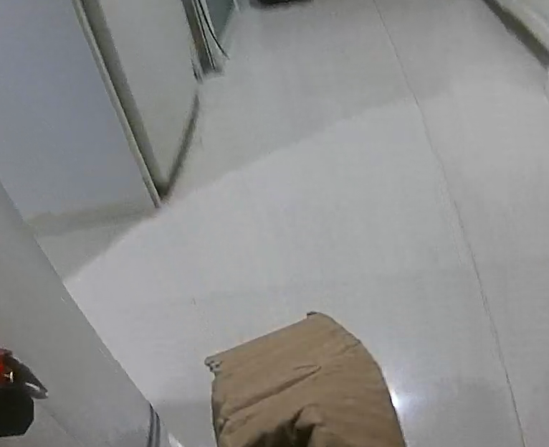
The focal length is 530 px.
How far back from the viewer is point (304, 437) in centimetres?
10.4

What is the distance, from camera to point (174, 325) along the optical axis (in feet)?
3.273

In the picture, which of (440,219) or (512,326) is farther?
(440,219)

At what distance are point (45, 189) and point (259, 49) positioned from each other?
3.247 feet

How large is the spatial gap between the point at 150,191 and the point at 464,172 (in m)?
0.725

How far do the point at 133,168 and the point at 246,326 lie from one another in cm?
48.1

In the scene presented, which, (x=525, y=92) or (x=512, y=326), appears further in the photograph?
(x=525, y=92)

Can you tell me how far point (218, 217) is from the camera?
1.212 meters

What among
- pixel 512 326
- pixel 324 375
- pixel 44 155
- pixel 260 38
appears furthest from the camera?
pixel 260 38

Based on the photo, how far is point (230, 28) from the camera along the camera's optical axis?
2103mm

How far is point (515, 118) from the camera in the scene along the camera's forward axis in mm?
1311

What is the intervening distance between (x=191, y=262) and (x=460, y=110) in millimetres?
818

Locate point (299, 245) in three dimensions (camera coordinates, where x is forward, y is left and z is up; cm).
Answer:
(108.7, -5.1, -4.3)

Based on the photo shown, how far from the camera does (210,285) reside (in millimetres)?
1057

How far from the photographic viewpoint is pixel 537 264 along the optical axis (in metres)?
0.931

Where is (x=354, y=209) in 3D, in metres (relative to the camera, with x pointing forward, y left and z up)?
(1.136, -0.169, 0.031)

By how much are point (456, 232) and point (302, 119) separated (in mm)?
596

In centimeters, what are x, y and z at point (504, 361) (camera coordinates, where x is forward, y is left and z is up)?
(79.6, -37.6, -21.5)

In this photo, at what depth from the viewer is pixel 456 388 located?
779 millimetres

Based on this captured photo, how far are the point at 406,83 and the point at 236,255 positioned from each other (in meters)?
0.794

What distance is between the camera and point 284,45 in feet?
6.179

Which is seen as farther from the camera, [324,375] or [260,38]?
[260,38]

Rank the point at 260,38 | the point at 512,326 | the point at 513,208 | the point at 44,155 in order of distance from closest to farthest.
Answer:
1. the point at 512,326
2. the point at 513,208
3. the point at 44,155
4. the point at 260,38
